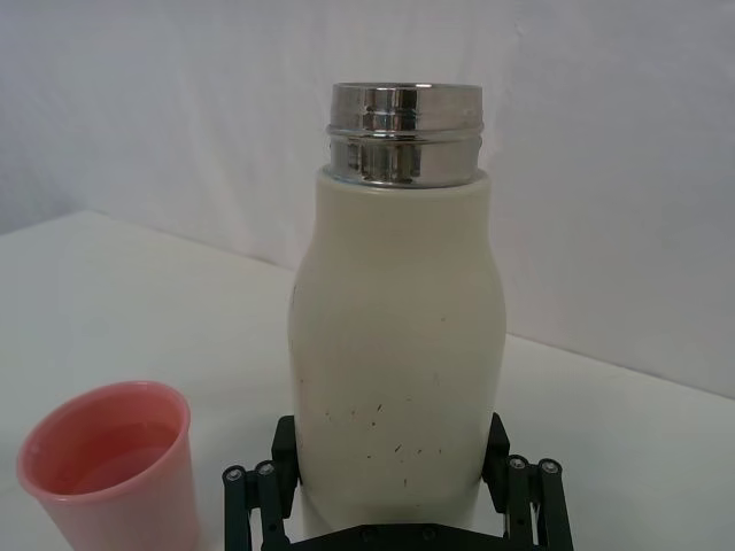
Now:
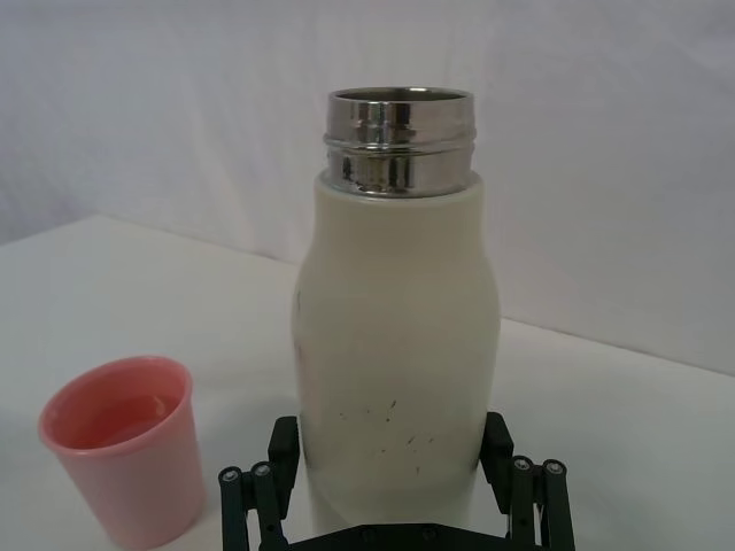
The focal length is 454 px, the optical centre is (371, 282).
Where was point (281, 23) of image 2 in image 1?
[286, 18]
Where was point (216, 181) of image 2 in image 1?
[212, 181]
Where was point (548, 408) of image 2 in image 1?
[560, 432]
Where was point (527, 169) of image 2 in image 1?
[543, 180]
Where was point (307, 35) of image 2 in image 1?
[313, 31]
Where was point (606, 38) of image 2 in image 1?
[635, 46]
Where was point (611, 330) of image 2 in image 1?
[623, 348]
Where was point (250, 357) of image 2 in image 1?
[248, 371]
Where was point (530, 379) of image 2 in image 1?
[540, 400]
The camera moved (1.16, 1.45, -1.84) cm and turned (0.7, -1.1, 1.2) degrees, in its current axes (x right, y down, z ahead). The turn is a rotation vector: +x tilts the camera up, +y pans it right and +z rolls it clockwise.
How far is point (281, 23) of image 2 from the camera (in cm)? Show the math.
In image 1: (286, 18)
Lens distortion: small
With the camera's turn undone = (286, 18) rotated by (-0.7, 1.1, -1.2) degrees = (290, 28)
Shift in x = 290 - 281 = 9 px, too small to triangulate
Depth: about 40.6 cm
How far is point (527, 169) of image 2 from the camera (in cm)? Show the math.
In image 1: (543, 180)
Lens distortion: small
With the camera's turn undone = (543, 180) rotated by (-0.7, 1.1, -1.2) degrees = (550, 181)
Shift in x = 550 - 527 = 23 px
Pixels from centre = 550 - 371 = 179 px
Depth = (focal length * move right - pixels from centre * move ahead) / shift = (454 * 1.16 - 179 * (-1.84)) / 23 = (526.64 - (-329.36)) / 23 = 856 / 23 = 37.2 cm
